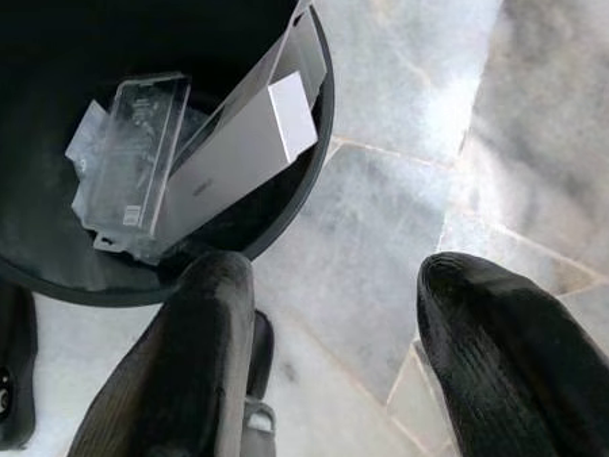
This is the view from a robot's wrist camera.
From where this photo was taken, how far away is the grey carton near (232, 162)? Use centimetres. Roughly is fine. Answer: About 41cm.
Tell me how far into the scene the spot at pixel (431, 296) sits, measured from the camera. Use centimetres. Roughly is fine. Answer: About 10cm.
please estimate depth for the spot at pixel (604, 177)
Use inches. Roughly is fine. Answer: About 27in.
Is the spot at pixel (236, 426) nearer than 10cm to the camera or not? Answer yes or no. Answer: Yes.
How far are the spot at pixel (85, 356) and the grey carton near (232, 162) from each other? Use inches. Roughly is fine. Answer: About 14in.
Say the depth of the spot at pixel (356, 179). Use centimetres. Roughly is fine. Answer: About 66cm.
